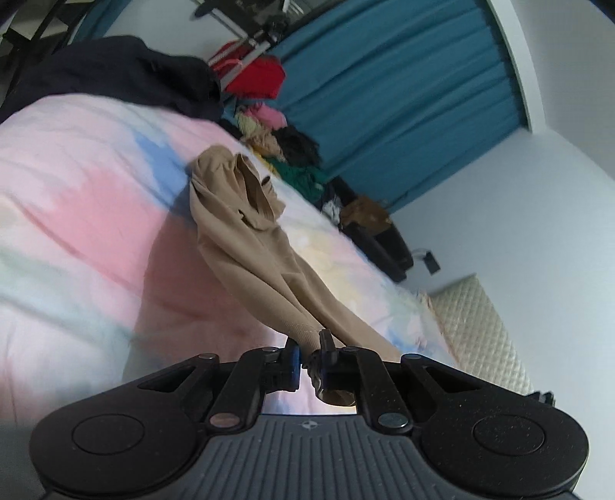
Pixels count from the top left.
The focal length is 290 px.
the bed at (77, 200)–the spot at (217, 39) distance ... 5.7 feet.
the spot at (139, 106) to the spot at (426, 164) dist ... 7.3 feet.
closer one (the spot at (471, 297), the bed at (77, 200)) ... The bed at (77, 200).
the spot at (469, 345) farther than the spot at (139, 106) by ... 3.7 feet.
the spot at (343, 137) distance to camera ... 6.1 feet.
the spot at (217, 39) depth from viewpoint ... 4.4 feet.
